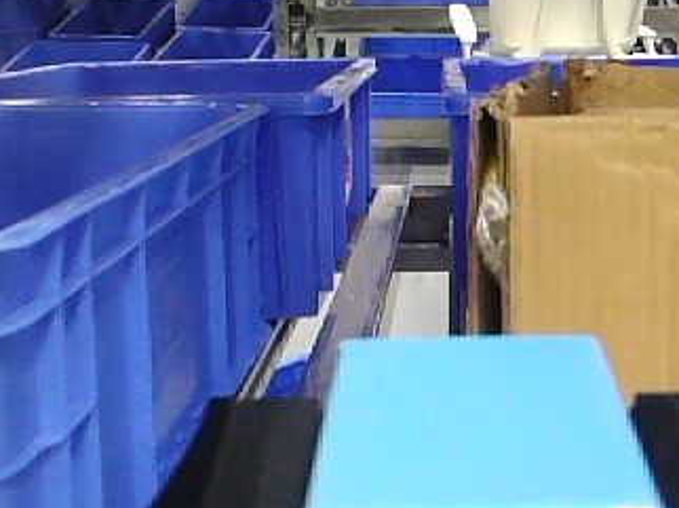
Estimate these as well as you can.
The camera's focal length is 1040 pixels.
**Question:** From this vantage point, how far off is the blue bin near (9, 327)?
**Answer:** approximately 34.7 cm

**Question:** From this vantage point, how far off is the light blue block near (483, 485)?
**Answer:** approximately 9.2 cm

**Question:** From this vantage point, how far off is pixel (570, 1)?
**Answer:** approximately 252.2 cm

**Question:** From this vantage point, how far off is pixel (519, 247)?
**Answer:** approximately 42.6 cm

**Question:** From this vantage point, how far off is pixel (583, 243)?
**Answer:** approximately 42.0 cm

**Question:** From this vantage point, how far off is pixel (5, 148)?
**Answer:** approximately 75.3 cm

